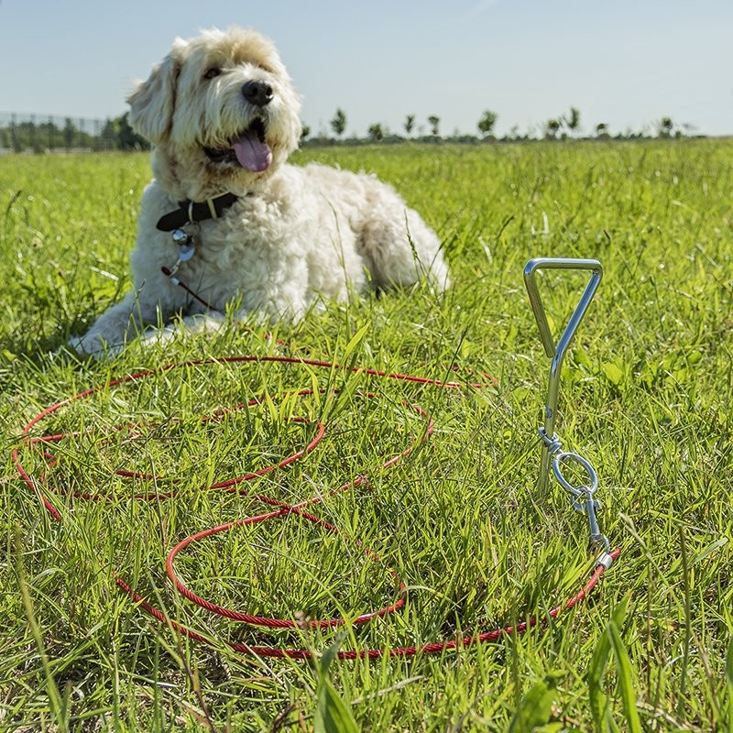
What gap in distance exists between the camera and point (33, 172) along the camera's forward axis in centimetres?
1588

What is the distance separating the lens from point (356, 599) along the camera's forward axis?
1.89 metres

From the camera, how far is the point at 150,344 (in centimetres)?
351

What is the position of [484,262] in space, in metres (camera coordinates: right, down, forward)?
(0.80, -0.71, 5.23)

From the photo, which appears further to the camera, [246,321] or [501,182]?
[501,182]

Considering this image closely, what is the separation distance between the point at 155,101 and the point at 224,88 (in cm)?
50

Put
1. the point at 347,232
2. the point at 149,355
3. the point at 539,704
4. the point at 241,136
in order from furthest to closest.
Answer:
the point at 347,232 > the point at 241,136 > the point at 149,355 > the point at 539,704

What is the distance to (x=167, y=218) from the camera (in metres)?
4.19

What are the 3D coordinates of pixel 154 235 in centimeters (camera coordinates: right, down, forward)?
(-118, -73, 430)

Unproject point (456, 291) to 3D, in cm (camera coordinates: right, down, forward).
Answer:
(49, -41, 421)

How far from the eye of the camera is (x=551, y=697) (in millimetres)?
1230

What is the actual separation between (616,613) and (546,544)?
81cm

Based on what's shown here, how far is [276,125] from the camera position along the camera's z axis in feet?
14.2

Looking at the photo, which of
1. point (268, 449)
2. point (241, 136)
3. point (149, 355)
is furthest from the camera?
point (241, 136)

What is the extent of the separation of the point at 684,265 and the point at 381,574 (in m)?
3.90

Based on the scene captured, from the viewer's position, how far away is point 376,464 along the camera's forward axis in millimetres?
2455

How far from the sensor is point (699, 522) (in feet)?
7.32

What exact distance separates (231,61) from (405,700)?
3834 millimetres

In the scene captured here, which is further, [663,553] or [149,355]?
[149,355]

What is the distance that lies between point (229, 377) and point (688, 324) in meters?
2.39

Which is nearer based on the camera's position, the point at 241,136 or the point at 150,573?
the point at 150,573

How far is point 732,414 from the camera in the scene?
2.83 metres

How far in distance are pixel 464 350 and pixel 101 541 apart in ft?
6.32
